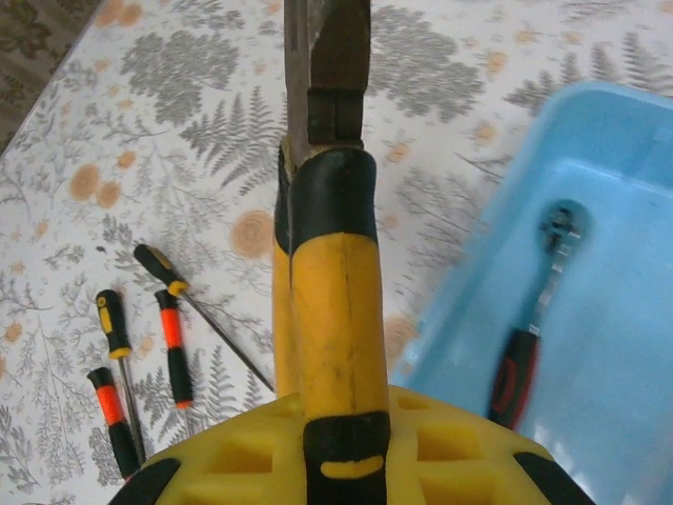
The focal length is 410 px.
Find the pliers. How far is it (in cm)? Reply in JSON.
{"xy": [328, 305], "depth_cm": 6.1}
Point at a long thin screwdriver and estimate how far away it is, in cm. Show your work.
Position in the image: (108, 302)
Edge pixels: (105, 289), (141, 435)
Size in the image = sqrt((141 - 105)^2 + (435 - 289)^2) = 150 px
Real size ≈ 12.6 cm
Depth = focal length * real size / size in the image = 410 * 12.6 / 150 = 34.4 cm
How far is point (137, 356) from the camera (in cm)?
34.4
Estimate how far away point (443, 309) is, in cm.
20.2
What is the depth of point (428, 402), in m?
0.082
